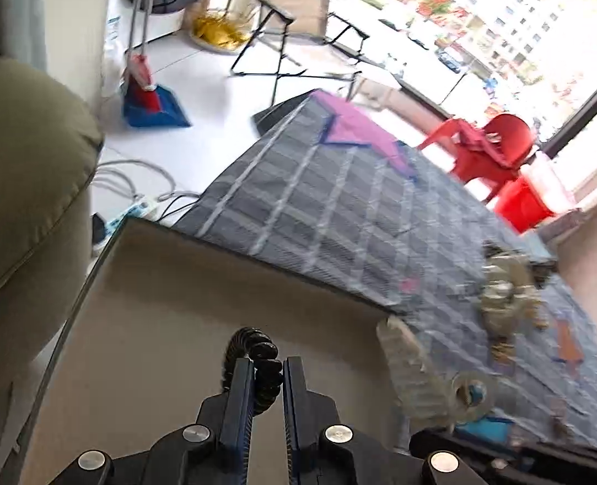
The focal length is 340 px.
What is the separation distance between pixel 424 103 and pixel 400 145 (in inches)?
65.14

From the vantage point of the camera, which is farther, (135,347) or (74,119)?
(74,119)

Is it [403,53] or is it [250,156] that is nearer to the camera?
[250,156]

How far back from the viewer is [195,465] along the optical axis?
0.207ft

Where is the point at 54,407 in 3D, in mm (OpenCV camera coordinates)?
(-140, 92, 141)

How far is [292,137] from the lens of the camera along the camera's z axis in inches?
15.11

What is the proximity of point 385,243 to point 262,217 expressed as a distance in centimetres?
13.1

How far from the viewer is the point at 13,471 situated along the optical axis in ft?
0.317

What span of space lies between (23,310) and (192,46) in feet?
5.405

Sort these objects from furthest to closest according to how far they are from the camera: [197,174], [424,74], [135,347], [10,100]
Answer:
[424,74] > [197,174] > [10,100] > [135,347]

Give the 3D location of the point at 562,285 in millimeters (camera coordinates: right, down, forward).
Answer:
(530, 67, 526)

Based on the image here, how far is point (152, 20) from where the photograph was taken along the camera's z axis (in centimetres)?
124.0

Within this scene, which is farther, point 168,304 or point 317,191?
point 317,191

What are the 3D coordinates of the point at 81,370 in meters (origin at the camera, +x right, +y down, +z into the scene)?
(-0.132, 0.075, 0.166)

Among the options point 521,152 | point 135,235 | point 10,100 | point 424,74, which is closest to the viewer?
point 135,235

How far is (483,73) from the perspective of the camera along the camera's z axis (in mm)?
2044

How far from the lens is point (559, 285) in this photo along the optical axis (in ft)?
1.700

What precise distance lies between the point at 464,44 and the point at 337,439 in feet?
9.241

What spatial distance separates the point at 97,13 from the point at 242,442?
1.085 metres

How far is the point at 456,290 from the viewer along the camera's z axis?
35.2cm

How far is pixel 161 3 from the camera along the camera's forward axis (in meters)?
1.239

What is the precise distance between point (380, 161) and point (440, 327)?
230mm

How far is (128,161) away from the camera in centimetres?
96.8
